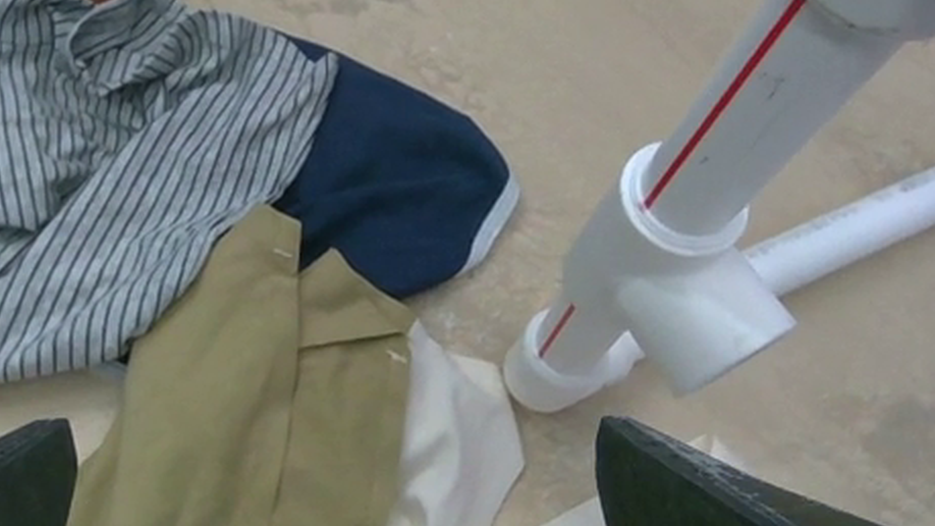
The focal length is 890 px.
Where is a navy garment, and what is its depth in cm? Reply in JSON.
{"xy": [400, 196], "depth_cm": 40.4}
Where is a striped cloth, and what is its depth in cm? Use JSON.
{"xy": [47, 131], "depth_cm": 39.4}
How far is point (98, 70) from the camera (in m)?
0.414
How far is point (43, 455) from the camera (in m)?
0.125
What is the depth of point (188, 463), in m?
0.325
